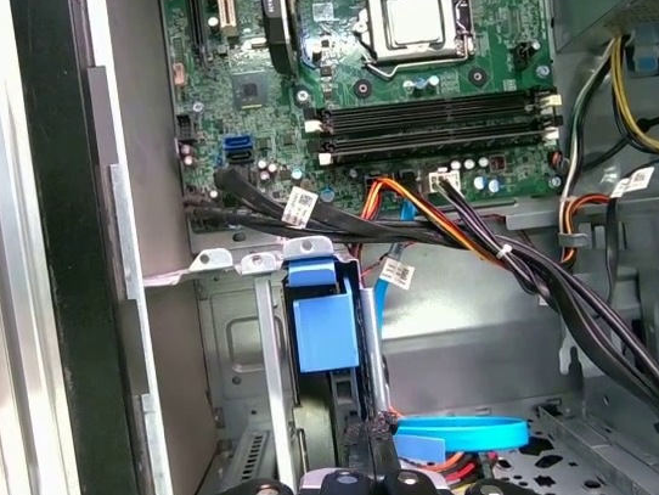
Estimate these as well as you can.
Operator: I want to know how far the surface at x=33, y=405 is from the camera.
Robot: Approximately 32.9 cm.
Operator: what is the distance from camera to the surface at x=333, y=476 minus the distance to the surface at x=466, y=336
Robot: Approximately -21.6 cm.
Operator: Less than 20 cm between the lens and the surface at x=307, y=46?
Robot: No.
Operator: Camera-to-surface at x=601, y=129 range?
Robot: Approximately 31.8 cm.
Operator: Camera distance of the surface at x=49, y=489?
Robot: Approximately 33.1 cm.
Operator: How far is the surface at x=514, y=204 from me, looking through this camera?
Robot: Approximately 32.0 cm.
